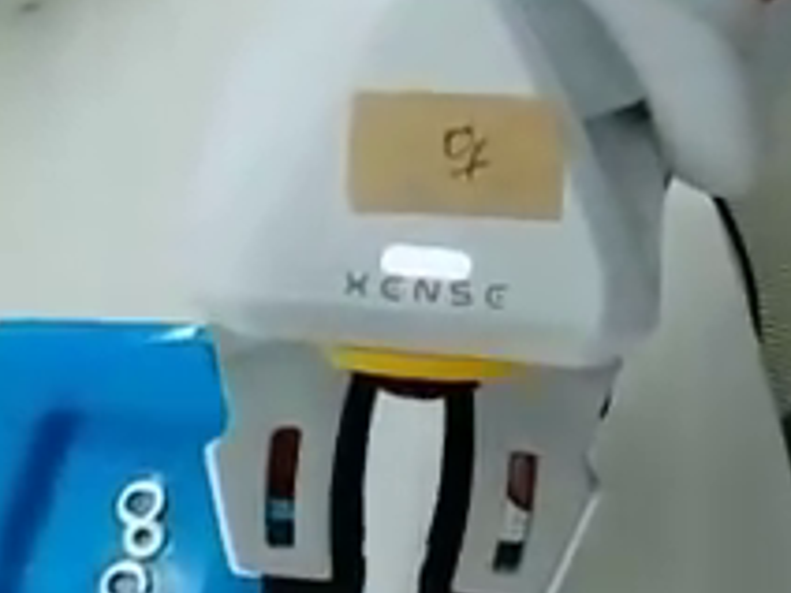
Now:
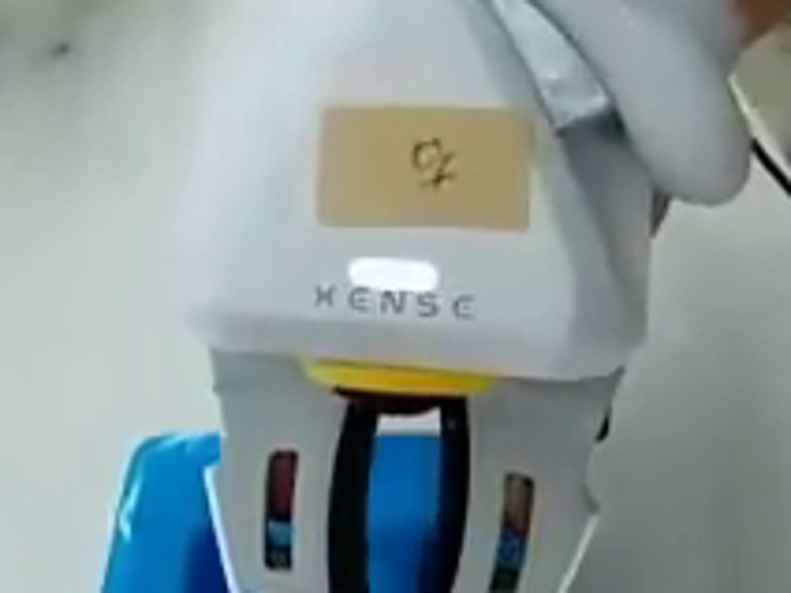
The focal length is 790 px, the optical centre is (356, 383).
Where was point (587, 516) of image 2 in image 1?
moved
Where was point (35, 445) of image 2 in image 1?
out of view
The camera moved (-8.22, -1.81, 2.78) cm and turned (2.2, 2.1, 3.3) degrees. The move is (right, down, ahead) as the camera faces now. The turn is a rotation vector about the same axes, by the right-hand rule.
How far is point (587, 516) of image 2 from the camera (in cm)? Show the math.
In image 1: it moved, so can't triangulate
Depth by eye ≈ 16.3 cm
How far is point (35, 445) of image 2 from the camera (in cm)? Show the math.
In image 1: out of view, so can't triangulate
Depth by eye ≈ 31.3 cm
